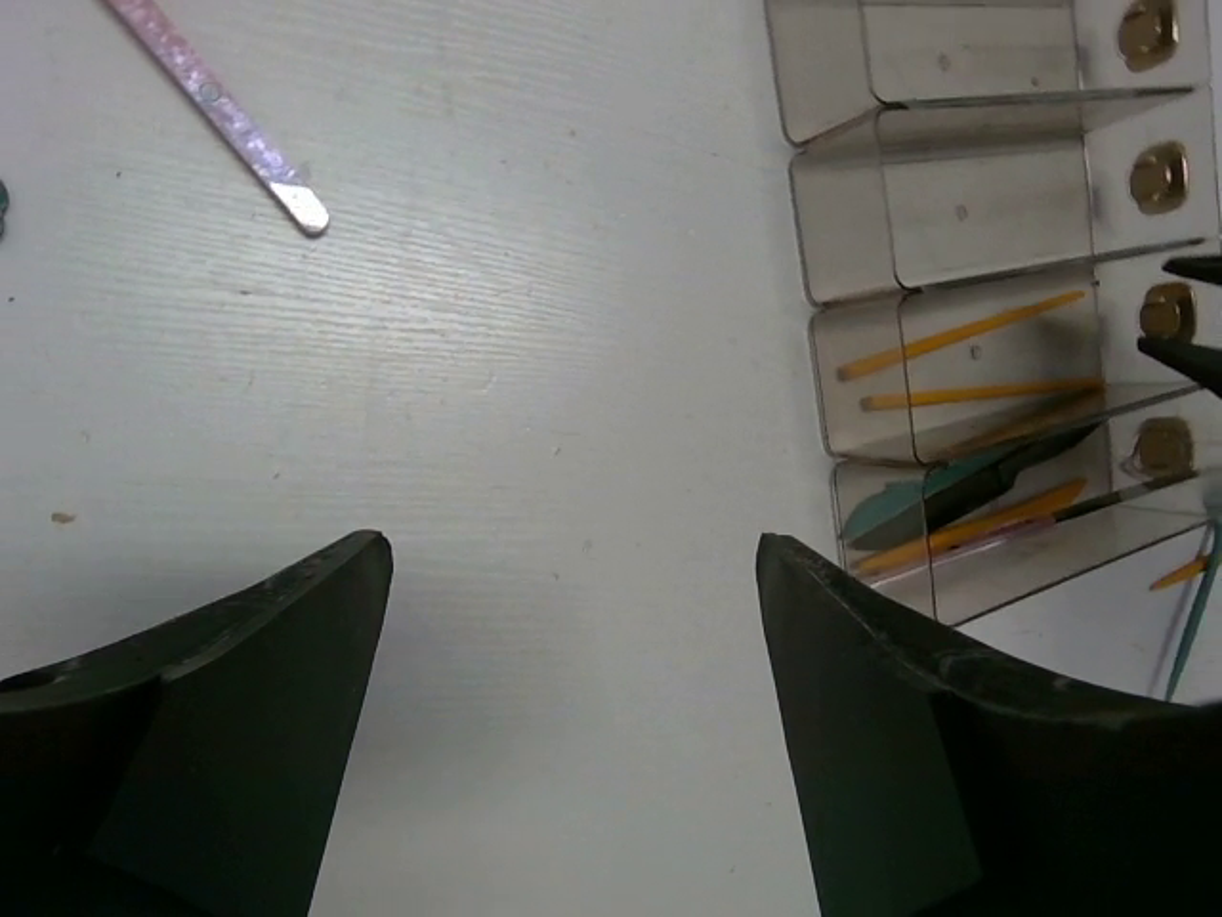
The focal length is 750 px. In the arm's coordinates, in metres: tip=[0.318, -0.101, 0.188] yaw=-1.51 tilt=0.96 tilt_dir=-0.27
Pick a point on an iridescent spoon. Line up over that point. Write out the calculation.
Iridescent spoon: at (277, 167)
Where the gripper would land: (412, 506)
Error right in the image ≈ -0.052 m
Error up in the image ≈ 0.128 m
Image right, in the arm's axes = (cos(yaw), sin(yaw)) = (cos(-1.51), sin(-1.51)) = (0.061, -0.998)
Image up, in the arm's axes = (-sin(yaw), cos(yaw)) = (0.998, 0.061)
Move = error right * image right + error up * image up = -0.052 * (0.061, -0.998) + 0.128 * (0.998, 0.061) = (0.125, 0.060) m
Target = tip + move = (0.318, -0.101) + (0.125, 0.060) = (0.443, -0.041) m
Length of the move = sqrt(0.125^2 + 0.060^2) = 0.139 m
Lined up already (within 0.02 m)? 0.139 >= 0.02, so no
